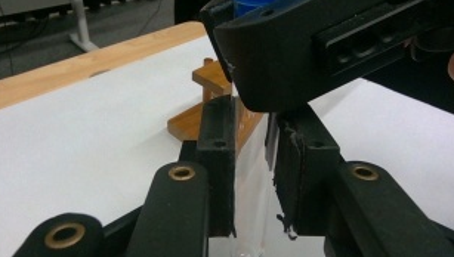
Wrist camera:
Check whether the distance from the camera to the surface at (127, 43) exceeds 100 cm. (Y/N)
N
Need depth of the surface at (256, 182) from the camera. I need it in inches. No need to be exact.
4
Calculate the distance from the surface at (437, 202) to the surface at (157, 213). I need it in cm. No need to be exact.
31
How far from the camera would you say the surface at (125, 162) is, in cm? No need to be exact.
29
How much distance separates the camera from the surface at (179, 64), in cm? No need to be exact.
44
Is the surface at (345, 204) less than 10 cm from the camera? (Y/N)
Y
